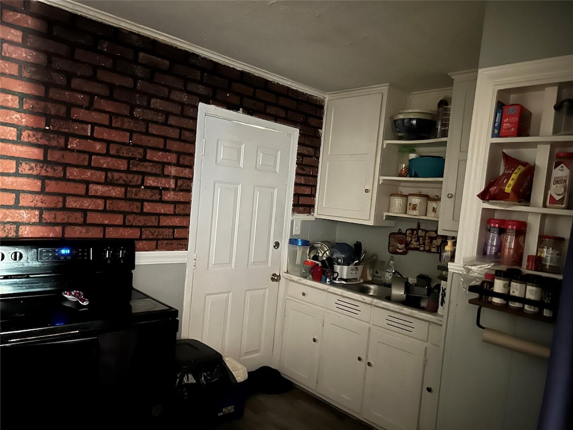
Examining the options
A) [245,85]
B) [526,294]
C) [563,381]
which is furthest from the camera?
[245,85]

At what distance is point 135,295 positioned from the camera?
2.27 meters

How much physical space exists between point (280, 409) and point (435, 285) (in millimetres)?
1356

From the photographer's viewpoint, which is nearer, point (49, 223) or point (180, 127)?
point (49, 223)

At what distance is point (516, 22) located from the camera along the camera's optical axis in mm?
1794

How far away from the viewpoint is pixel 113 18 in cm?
228

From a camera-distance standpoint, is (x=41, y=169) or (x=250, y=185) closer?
(x=41, y=169)

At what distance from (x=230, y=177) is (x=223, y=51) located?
2.70 ft

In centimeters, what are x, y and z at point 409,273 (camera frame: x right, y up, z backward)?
(96, -45, -324)

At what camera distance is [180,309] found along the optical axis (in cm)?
277

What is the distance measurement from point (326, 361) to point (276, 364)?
1.76ft

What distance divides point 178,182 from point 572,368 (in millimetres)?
2194

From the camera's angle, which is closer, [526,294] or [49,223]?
[526,294]

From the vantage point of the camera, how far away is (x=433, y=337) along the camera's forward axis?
7.98 ft

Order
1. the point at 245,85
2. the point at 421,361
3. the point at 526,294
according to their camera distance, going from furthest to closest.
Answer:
the point at 245,85, the point at 421,361, the point at 526,294

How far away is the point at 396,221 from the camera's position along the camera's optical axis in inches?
131

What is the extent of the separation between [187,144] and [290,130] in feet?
3.00

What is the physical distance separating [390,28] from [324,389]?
239cm

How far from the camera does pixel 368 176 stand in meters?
3.14

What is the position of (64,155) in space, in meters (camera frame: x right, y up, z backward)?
(-1.17, 0.31, -2.20)

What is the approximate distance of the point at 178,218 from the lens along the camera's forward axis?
106 inches

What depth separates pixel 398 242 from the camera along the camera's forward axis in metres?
3.30

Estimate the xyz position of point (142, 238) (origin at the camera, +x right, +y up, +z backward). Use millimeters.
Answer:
(-870, -144, -2523)
